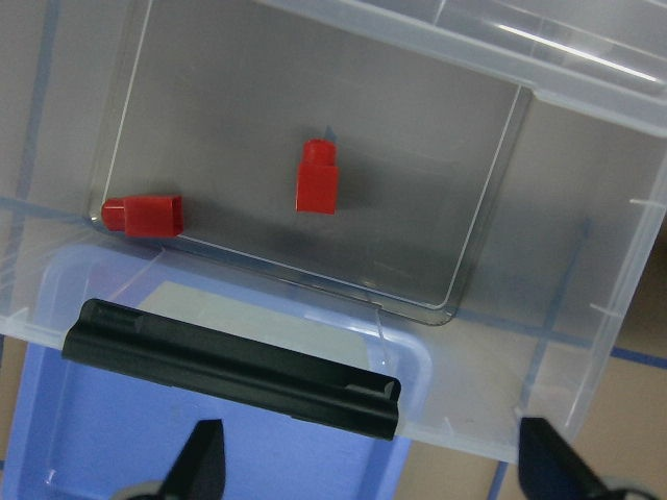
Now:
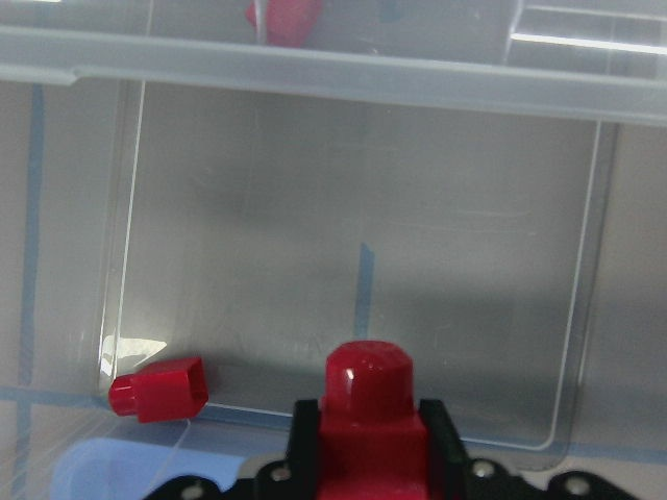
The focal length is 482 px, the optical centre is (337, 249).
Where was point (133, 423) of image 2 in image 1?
[118, 240]
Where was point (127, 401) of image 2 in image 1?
[117, 218]
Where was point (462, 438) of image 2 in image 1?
[379, 292]
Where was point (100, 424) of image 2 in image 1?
[89, 236]
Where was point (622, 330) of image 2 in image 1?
[513, 228]
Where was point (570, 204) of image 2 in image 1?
[494, 123]
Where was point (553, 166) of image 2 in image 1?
[487, 90]
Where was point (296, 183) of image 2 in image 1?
[281, 65]
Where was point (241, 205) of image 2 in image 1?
[232, 75]
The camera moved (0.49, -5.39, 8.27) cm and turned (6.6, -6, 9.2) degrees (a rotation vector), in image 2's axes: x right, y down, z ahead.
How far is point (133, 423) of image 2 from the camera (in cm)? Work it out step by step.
Match in image 1: (118, 240)
Lens distortion: small
With the camera's turn undone = (118, 240) rotated by (-6.6, 6, -9.2) degrees = (180, 325)
Parallax in y = 325 - 423 = -98 px
Pixels from centre = 325 - 249 = 76 px
Depth = (focal length × move down - pixels from centre × move ahead) / parallax = (482 × (-5.39) - 76 × 8.27) / (-98) = (-2597.98 - 628.52) / (-98) = -3226.5 / (-98) = 32.9 cm
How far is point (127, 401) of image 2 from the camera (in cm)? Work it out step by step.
Match in image 1: (117, 218)
Lens distortion: small
With the camera's turn undone = (117, 218) rotated by (-6.6, 6, -9.2) degrees = (177, 304)
Parallax in y = 304 - 401 = -97 px
Pixels from centre = 304 - 249 = 55 px
Depth = (focal length × move down - pixels from centre × move ahead) / parallax = (482 × (-5.39) - 55 × 8.27) / (-97) = (-2597.98 - 454.85) / (-97) = -3052.83 / (-97) = 31.5 cm
